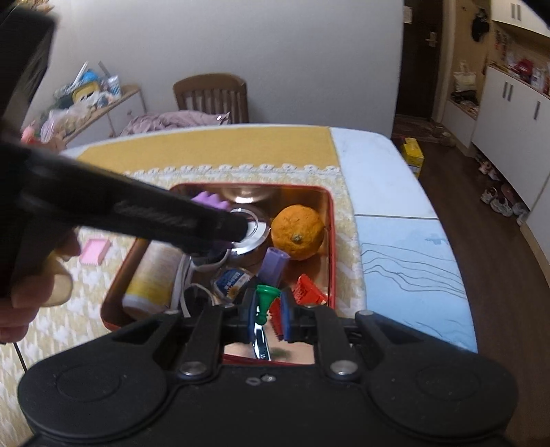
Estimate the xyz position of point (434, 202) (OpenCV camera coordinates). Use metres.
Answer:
(1.079, -0.210, 1.418)

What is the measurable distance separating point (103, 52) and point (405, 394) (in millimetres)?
1581

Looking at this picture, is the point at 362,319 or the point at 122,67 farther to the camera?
the point at 122,67

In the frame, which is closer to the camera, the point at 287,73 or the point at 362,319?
the point at 362,319

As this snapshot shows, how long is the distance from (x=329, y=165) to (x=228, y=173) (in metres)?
0.16

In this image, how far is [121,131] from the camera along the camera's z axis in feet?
3.19

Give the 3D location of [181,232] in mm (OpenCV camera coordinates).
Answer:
(-33, -1, 93)

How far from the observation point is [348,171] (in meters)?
0.39

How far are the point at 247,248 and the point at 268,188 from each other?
7.0cm

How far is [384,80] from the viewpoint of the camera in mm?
956

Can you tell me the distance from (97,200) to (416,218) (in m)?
0.35

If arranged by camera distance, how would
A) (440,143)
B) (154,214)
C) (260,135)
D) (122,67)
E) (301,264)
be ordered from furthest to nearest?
1. (440,143)
2. (122,67)
3. (260,135)
4. (301,264)
5. (154,214)

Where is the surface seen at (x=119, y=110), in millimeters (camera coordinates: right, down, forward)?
(-690, -573, 929)

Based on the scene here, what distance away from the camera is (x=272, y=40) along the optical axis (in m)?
0.89

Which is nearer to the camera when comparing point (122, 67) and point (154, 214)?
point (154, 214)

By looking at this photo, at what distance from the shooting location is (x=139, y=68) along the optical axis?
3.196ft

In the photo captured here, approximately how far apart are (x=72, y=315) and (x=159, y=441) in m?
0.30

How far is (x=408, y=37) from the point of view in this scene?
174.2cm

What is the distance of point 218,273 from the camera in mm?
240

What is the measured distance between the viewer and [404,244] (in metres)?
0.28

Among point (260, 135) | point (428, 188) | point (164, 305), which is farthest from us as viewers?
point (428, 188)

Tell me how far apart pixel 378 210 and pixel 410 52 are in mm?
2753

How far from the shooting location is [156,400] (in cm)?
4.2
